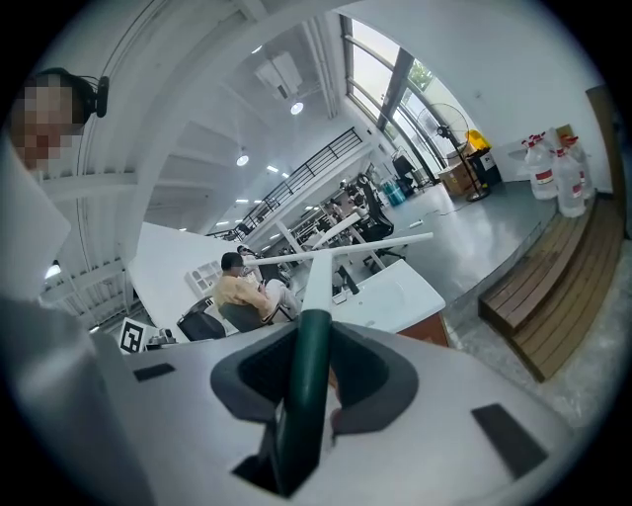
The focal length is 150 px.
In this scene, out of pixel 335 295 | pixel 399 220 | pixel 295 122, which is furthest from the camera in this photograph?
pixel 295 122

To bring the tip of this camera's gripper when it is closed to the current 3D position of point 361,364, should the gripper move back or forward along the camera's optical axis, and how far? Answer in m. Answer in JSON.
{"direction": "back", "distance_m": 0.041}

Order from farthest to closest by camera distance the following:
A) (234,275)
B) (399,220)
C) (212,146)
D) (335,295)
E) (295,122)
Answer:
(295,122)
(212,146)
(399,220)
(234,275)
(335,295)

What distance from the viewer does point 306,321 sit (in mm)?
97

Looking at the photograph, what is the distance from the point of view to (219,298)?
121.4 centimetres

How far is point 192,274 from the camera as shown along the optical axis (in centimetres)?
290.9

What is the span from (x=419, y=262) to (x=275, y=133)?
655.1 centimetres

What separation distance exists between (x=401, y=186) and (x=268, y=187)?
5688 mm

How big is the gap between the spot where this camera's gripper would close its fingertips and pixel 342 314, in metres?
0.674

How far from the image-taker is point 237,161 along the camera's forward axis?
4.778m

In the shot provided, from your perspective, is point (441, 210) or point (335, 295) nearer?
point (335, 295)

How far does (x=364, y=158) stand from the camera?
18.932ft

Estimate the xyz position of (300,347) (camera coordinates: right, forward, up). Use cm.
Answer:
(-0.9, 8.6, -6.3)

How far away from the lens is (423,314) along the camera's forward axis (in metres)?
0.386

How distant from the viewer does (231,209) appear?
21.464 ft

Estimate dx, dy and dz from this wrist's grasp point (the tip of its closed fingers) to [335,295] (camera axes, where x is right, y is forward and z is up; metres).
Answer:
(0.111, 0.651, -0.188)

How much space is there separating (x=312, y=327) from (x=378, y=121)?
19.472 feet

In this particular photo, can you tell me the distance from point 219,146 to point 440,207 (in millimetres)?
6929

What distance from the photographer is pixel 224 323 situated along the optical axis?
66.23 inches

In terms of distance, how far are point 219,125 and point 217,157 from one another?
4.229ft

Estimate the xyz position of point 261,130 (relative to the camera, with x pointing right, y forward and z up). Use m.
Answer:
(-2.087, 4.640, 4.590)

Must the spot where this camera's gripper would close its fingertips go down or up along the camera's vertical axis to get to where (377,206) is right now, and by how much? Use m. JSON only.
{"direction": "up", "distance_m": 0.572}

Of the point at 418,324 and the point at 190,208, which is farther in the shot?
the point at 190,208

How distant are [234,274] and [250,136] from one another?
19.452 feet

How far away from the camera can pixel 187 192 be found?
4.838 meters

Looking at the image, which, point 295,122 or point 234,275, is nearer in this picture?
point 234,275

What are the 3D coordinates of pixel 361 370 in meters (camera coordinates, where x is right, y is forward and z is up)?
(0.025, 0.065, -0.064)
